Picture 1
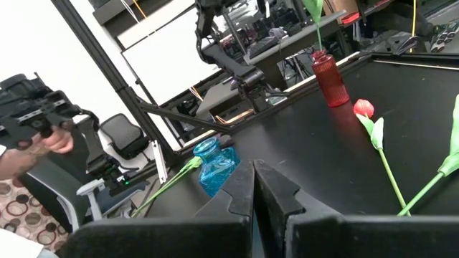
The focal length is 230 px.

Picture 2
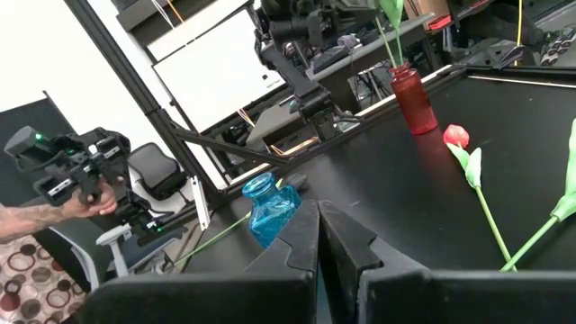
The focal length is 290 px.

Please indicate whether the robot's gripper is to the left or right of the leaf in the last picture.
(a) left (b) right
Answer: (a) left
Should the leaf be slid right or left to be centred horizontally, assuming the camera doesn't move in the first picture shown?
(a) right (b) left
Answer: (b) left
